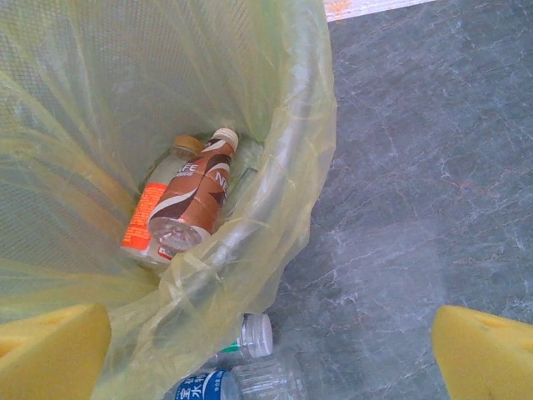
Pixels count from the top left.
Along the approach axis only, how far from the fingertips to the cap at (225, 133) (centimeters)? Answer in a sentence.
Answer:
Looking down the gripper's axis, the fingertips are behind the cap at (225, 133) by 32.0 centimeters.
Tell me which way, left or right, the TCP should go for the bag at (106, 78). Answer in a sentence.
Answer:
With the gripper as reference, the bag at (106, 78) sits to the left.
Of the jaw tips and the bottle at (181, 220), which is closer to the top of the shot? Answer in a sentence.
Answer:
The bottle at (181, 220) is nearer the top of the shot than the jaw tips.
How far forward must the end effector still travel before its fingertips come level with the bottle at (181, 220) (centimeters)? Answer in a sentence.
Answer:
Along where the gripper points, the separation between its tips and the bottle at (181, 220) is 18.3 centimeters.
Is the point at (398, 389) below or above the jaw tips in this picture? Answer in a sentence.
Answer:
In the picture, the point at (398, 389) is below the jaw tips.
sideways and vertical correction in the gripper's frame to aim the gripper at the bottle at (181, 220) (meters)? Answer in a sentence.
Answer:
To center the bottle at (181, 220) on the tool axis, the gripper moves 0.079 meters left and 0.073 meters down.
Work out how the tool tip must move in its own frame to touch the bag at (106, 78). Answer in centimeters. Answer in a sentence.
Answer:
In the end effector's own frame, reaching the bag at (106, 78) takes a move of 14.7 centimeters left, 4.1 centimeters up and 23.8 centimeters forward.
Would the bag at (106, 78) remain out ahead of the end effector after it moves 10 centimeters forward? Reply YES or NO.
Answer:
YES
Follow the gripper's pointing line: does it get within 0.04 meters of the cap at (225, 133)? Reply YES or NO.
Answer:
NO
